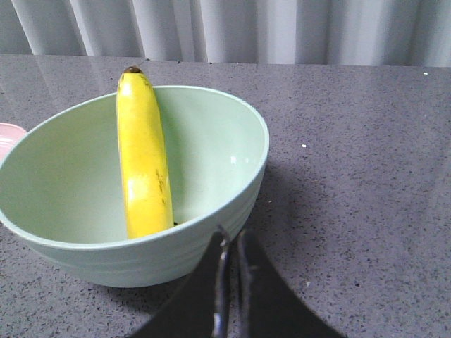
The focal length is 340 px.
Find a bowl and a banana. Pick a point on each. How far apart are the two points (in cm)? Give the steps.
Bowl: at (61, 203), depth ≈ 28.1 cm
Banana: at (146, 186), depth ≈ 27.4 cm
Difference in the image plane ≈ 7.1 cm
Depth difference = 28.1 - 27.4 = 0.7 cm
Total distance = sqrt(difference in the image plane^2 + depth difference^2) = sqrt(7.1^2 + 0.7^2) = 7.1 cm
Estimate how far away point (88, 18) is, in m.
0.668
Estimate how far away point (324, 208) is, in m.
0.318
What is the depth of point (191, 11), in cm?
61.6
